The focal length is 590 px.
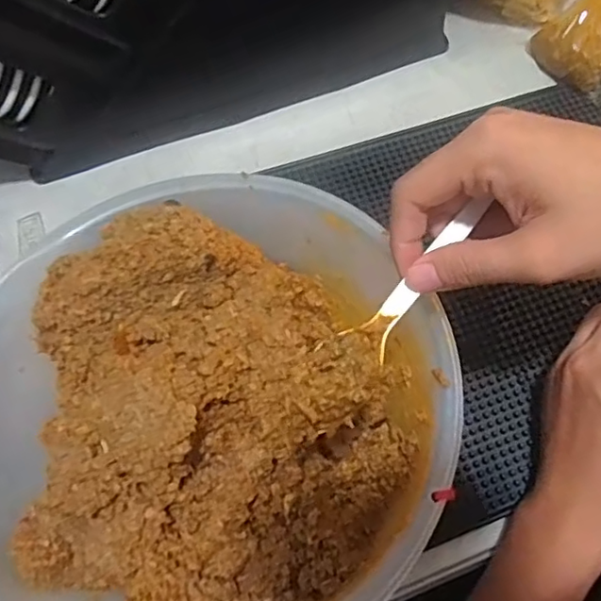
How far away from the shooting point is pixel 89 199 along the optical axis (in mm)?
474

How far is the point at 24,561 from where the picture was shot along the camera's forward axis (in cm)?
29.0

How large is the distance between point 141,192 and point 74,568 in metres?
0.191

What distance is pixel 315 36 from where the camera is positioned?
1.552ft

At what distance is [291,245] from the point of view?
36.3cm

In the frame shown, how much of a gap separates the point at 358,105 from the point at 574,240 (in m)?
0.318

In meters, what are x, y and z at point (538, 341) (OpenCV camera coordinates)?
(0.165, 0.028, 0.390)

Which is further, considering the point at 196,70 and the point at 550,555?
the point at 196,70

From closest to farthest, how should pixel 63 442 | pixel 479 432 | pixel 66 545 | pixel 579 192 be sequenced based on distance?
pixel 579 192, pixel 66 545, pixel 63 442, pixel 479 432

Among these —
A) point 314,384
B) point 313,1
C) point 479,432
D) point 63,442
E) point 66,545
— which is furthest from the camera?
point 313,1

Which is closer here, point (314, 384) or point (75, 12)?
point (314, 384)

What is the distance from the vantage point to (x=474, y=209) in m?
0.264

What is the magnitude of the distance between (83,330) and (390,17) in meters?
0.338

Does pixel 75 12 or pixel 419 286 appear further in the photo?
pixel 75 12

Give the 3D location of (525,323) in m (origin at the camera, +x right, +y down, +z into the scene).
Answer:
(0.158, 0.016, 0.396)

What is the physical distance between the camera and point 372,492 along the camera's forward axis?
0.320 m

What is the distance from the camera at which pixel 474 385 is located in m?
0.381

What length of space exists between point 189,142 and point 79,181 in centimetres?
8.9

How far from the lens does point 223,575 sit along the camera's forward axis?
0.936 feet

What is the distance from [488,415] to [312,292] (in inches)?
5.45

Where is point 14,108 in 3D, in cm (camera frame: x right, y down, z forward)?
(-19.3, -13.4, 43.4)

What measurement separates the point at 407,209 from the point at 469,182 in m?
0.031

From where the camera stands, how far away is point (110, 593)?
311 mm
